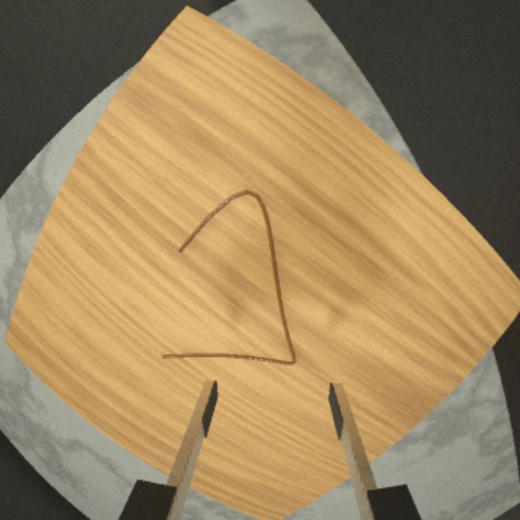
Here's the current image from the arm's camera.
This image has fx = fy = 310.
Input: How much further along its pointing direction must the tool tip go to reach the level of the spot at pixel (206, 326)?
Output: Around 71 mm.
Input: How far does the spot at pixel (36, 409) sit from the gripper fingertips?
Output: Around 334 mm.
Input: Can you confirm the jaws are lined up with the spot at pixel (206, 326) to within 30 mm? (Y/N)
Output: N.
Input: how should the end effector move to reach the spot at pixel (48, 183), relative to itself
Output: 198 mm left, 126 mm up, 73 mm forward.
